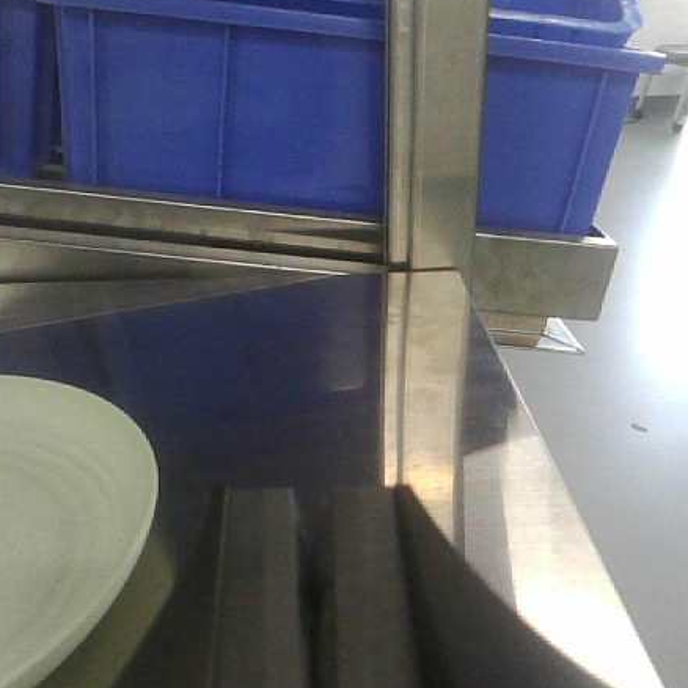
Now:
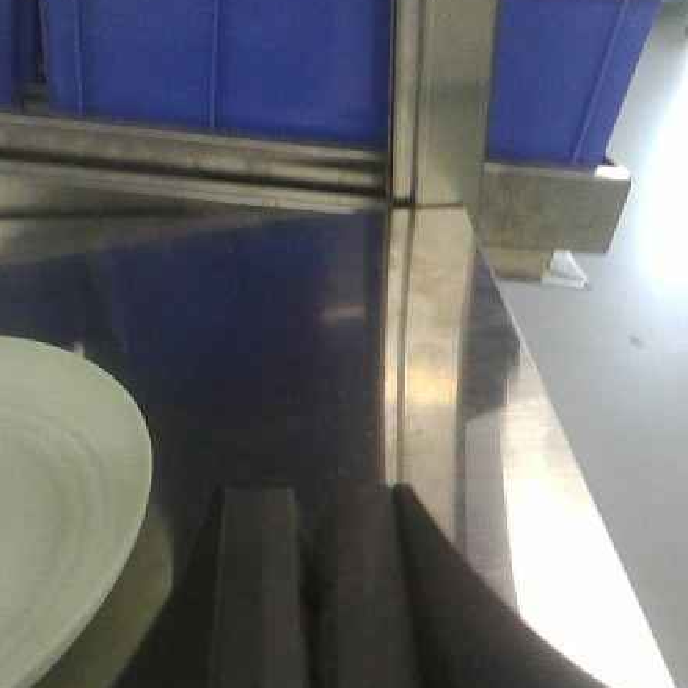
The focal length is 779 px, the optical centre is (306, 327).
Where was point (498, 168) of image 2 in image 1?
[489, 237]
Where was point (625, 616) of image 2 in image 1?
[619, 629]
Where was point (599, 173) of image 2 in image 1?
[586, 240]
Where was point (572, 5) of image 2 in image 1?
[554, 87]
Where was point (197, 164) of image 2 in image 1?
[203, 232]
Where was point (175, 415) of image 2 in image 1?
[179, 451]
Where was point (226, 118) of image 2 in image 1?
[232, 191]
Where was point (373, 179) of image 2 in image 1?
[370, 247]
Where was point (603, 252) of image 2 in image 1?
[595, 319]
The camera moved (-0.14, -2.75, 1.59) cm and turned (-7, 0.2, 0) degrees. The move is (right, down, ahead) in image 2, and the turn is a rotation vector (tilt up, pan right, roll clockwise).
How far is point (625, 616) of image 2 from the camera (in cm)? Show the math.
Match in image 1: (619, 629)
Lens distortion: small
Without the rotation = (619, 629) rotated by (7, -0.2, 0) degrees = (604, 524)
Disparity in y = 524 - 616 = -92 px
Pixels from centre = 524 - 327 = 197 px
Depth = (focal length × move down - pixels from centre × move ahead) / disparity = (779 × (-2.75) - 197 × 1.59) / (-92) = (-2142.25 - 313.23) / (-92) = -2455.48 / (-92) = 26.7 cm
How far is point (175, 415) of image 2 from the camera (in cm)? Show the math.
Match in image 1: (179, 451)
Lens distortion: small
Without the rotation = (179, 451) rotated by (7, -0.2, 0) degrees = (178, 355)
Disparity in y = 355 - 415 = -60 px
Pixels from centre = 355 - 327 = 28 px
Depth = (focal length × move down - pixels from centre × move ahead) / disparity = (779 × (-2.75) - 28 × 1.59) / (-60) = (-2142.25 - 44.52) / (-60) = -2186.77 / (-60) = 36.4 cm
